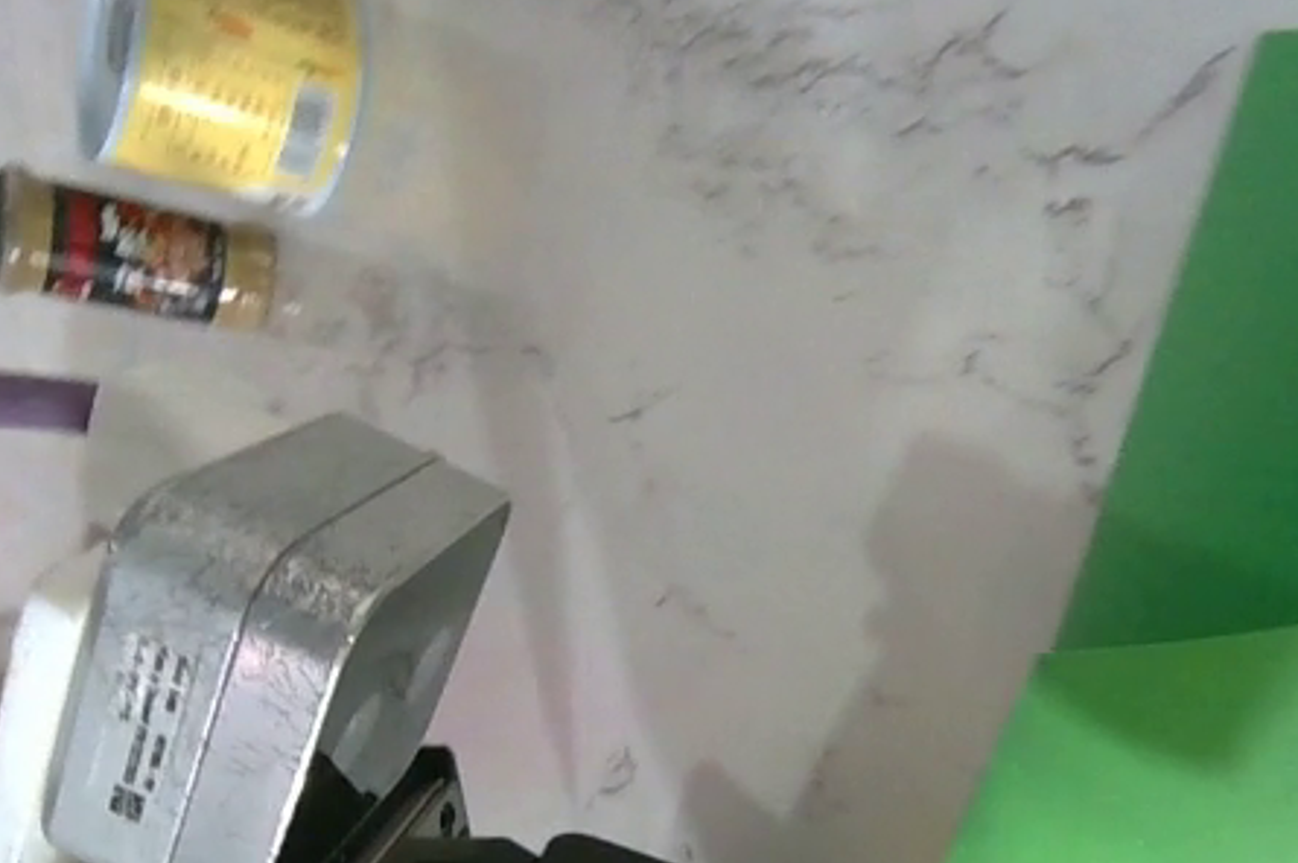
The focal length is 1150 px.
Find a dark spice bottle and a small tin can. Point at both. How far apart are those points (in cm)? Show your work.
Dark spice bottle: pixel (16, 231), depth ~ 34.9 cm
Small tin can: pixel (223, 59), depth ~ 32.2 cm
Offset in the image plane ~ 8.8 cm
Depth offset = 34.9 - 32.2 = 2.7 cm
Straight-line distance = sqrt(offset in the image plane**2 + depth offset**2) = sqrt(8.8**2 + 2.7**2) = 9.2 cm
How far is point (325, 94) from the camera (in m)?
0.342
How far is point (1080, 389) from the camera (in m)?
0.151
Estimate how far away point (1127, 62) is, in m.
0.149
